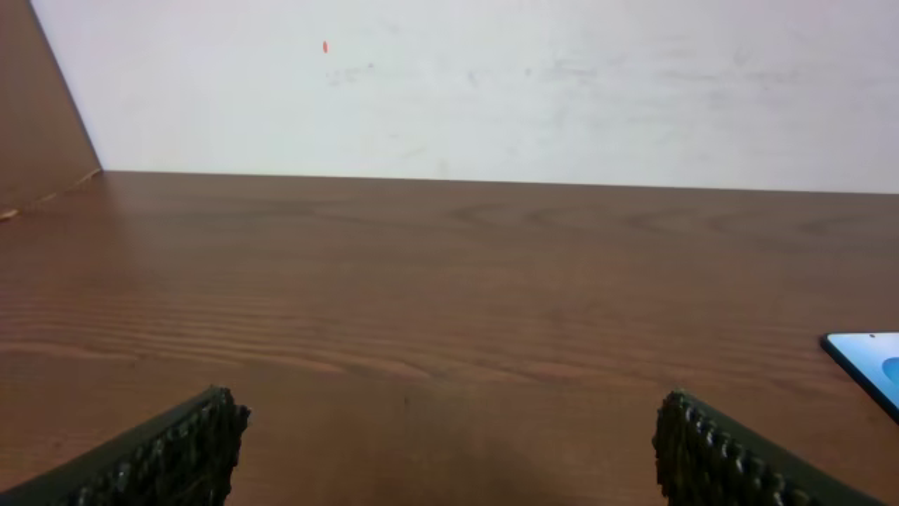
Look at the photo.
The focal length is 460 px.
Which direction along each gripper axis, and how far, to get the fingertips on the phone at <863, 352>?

Right by 29.9 centimetres, then down by 13.7 centimetres, then forward by 19.4 centimetres

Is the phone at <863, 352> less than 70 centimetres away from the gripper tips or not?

Yes

